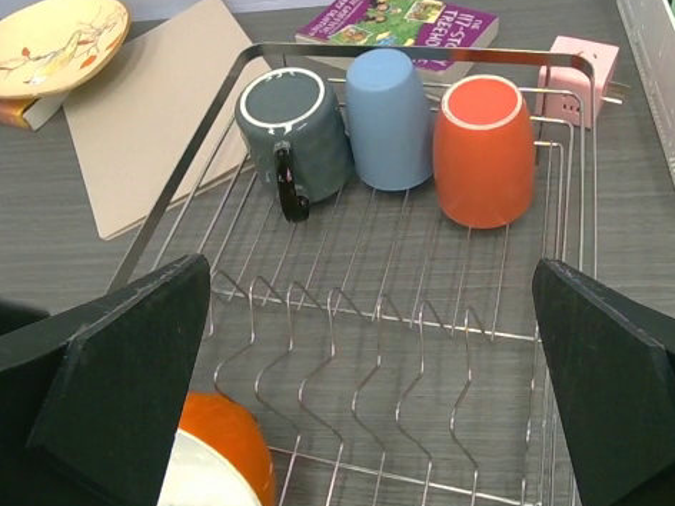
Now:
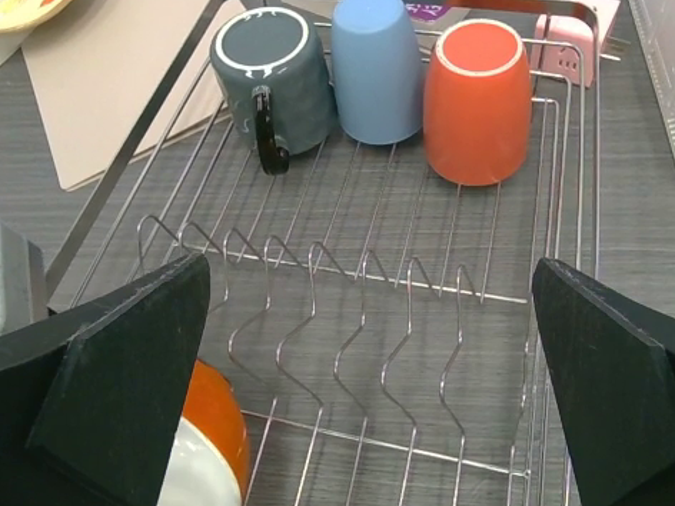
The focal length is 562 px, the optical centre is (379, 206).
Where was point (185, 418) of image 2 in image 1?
[214, 447]
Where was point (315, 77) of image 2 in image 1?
[332, 131]
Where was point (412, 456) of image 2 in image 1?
[428, 490]
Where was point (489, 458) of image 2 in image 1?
[503, 491]
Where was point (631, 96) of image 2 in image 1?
[634, 136]
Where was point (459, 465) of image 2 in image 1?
[473, 497]
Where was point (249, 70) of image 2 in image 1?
[271, 128]
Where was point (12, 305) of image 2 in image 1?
hidden
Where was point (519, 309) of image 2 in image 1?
[528, 346]
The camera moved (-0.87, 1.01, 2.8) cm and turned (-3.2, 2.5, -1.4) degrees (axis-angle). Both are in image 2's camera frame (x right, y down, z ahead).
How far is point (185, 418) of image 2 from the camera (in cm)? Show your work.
Same point in image 1: (214, 447)
Lens distortion: small
Without the rotation = (214, 447) rotated by (3.2, -2.5, 1.4) degrees = (185, 409)
Parallax in y = 409 − 418 = -9 px, too small to triangulate
Depth ≈ 25.4 cm
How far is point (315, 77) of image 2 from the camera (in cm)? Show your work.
Same point in image 1: (332, 131)
Lens distortion: small
Without the rotation = (332, 131) rotated by (3.2, -2.5, 1.4) degrees = (309, 97)
Parallax in y = 97 − 77 = 20 px
Pixels from centre = 97 − 206 = -109 px
Depth = (focal length × move down − pixels from centre × move ahead) ÷ parallax = (562 × 1.01 − (-109) × 2.8) ÷ 20 = (567.62 − (-305.2)) ÷ 20 = 872.82 ÷ 20 = 43.6 cm
